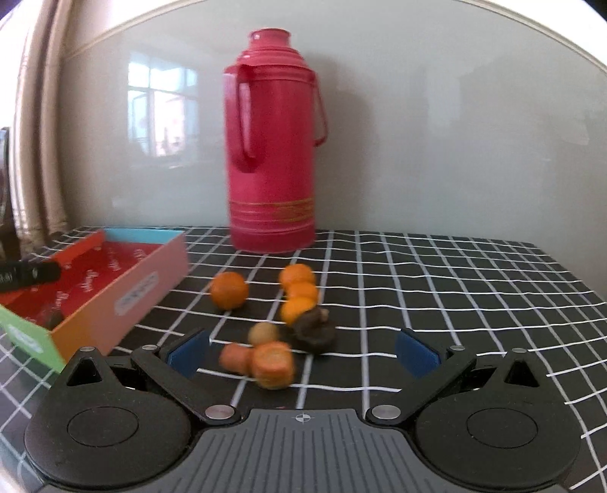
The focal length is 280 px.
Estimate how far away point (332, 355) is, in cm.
22.3
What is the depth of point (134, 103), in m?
0.491
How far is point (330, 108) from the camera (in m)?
0.458
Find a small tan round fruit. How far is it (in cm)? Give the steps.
Pixel: (264, 332)
Edges: (247, 337), (277, 328)
Size in pixels = sqrt((277 - 247)^2 + (337 - 328)^2) = 31 px
Real size ≈ 2.5 cm
Distance from the camera = focal length * real size / size in pixels = 280 * 2.5 / 31 = 22.6 cm
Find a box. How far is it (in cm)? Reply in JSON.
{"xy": [148, 259], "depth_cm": 26.6}
